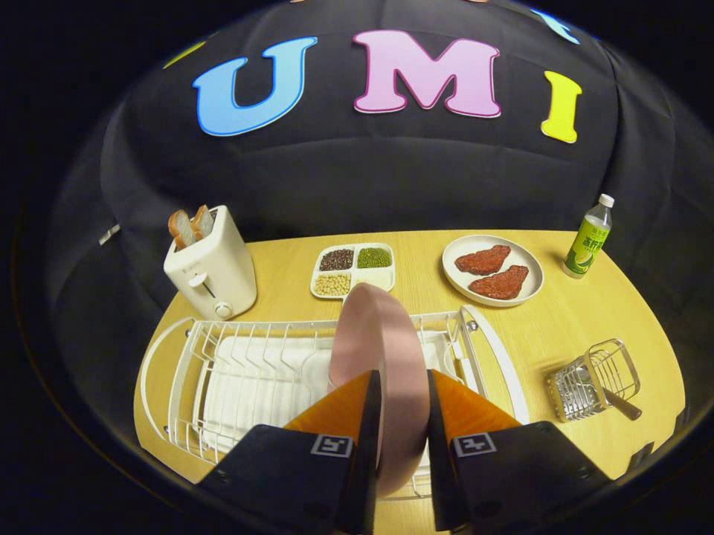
camera depth of pixel (302, 122):
17 inches.
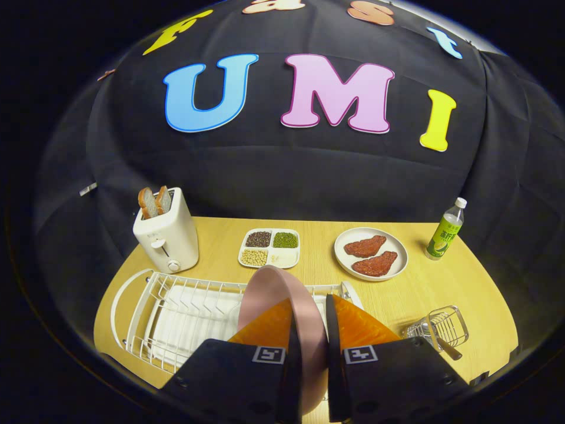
camera depth of pixel (434, 287):
13 inches.
